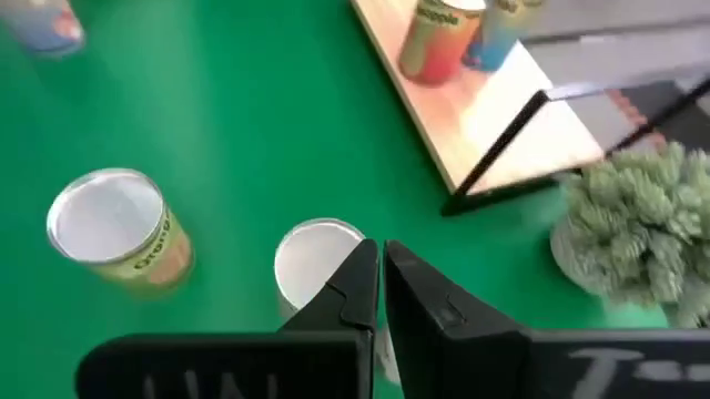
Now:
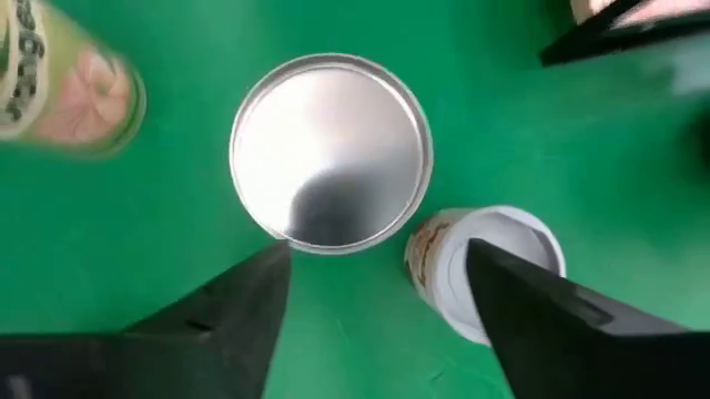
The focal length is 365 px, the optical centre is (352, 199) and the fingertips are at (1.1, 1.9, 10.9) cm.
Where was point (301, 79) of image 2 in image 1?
[308, 230]
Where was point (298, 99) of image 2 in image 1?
[311, 241]
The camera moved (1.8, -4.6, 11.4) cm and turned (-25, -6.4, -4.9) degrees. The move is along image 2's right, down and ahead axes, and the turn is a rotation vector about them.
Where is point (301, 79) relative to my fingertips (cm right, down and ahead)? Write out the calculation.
In image 1: (308, 230)
Lens distortion: small
With the camera's turn undone = (308, 230) rotated by (25, 6.4, 4.9) degrees = (353, 63)
Disparity in x = 353 - 301 = 52 px
Pixels from centre = 353 - 352 = 1 px
Depth = (focal length * move right - pixels from centre * move ahead) / disparity = (365 * 1.8 - 1 * 11.4) / 52 = (657 - 11.4) / 52 = 645.6 / 52 = 12.4 cm
Right of the camera = (x - centre x) * depth / focal length = (301 - 352) * 12.4 / 365 = -1.7 cm
Down from the camera = (y - centre y) * depth / focal length = (79 - 199) * 12.4 / 365 = -4.1 cm
From the fingertips = (right, down, depth) - fingertips = (-1.7, -4.1, 12.4) - (1.1, 1.9, 10.9) = (-2.8, -6.0, 1.5) cm
Between the fingers? no
